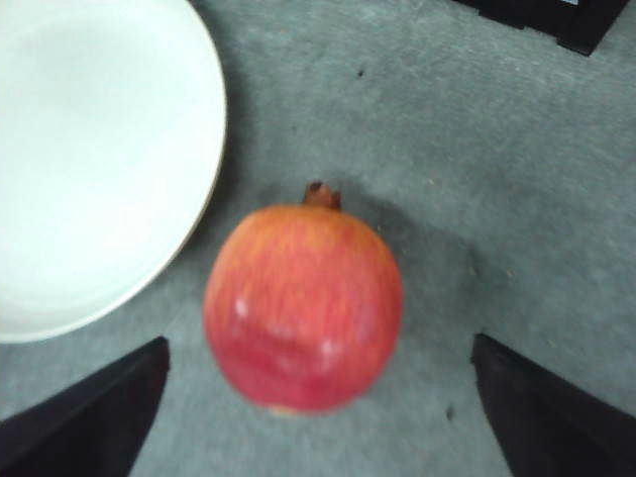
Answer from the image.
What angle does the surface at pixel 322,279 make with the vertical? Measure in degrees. 72 deg
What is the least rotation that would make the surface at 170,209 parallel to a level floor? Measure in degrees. 22 deg
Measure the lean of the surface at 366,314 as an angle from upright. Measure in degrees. 47 deg
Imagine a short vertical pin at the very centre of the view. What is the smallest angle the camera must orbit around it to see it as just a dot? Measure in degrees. 14 deg
